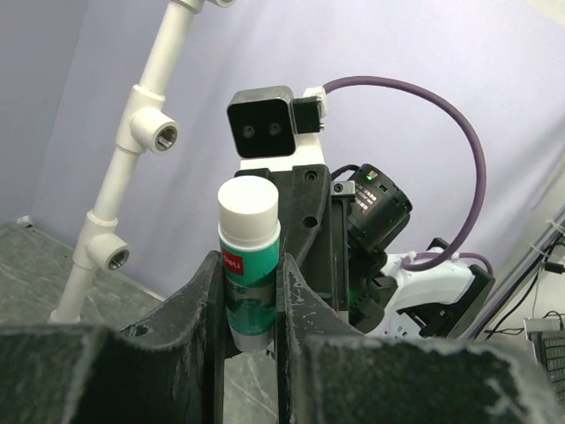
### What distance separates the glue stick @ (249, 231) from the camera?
It's about 4.2 inches away.

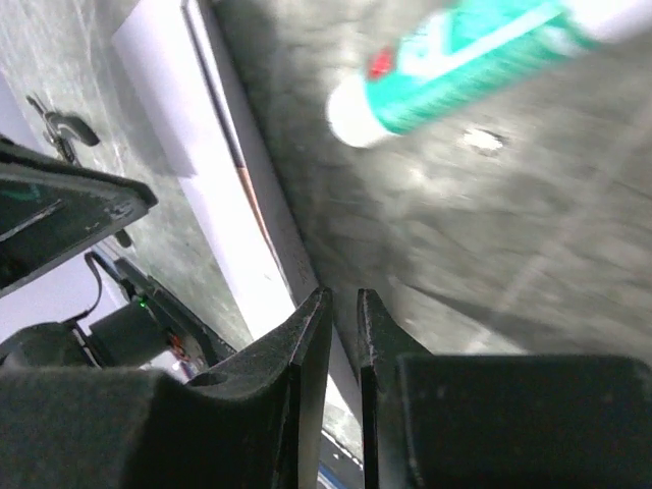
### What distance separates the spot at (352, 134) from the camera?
It's about 4.5 inches away.

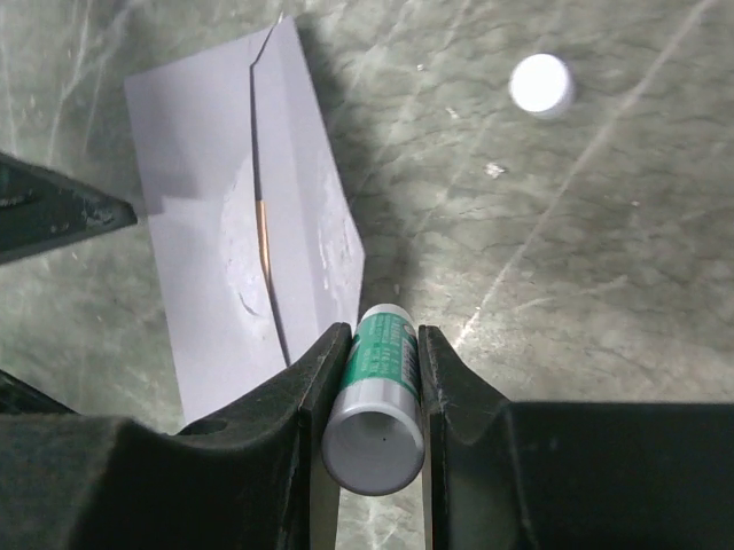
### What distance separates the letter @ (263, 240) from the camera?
It's about 10.4 inches away.

